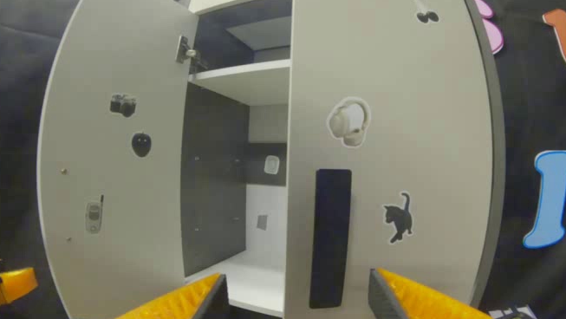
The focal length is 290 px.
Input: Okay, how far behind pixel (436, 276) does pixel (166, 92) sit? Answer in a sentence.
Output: The front-to-back separation from pixel (436, 276) back to pixel (166, 92) is 156 millimeters.
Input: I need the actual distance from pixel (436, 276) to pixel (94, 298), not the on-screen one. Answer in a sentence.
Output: The estimated distance from pixel (94, 298) to pixel (436, 276) is 446 millimeters.
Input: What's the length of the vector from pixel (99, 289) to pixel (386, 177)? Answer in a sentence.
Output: Measured in 3D, the distance from pixel (99, 289) to pixel (386, 177) is 406 millimeters.
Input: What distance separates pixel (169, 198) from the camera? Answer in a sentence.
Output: In this image, the depth of pixel (169, 198) is roughly 432 millimeters.
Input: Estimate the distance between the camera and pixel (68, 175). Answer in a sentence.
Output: From the lens, pixel (68, 175) is about 258 millimeters away.
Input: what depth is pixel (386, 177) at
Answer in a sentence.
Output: The scene depth at pixel (386, 177) is 254 millimeters.
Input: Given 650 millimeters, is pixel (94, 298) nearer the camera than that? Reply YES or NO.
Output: YES
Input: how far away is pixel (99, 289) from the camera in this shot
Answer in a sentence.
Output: Pixel (99, 289) is at a depth of 278 millimeters.
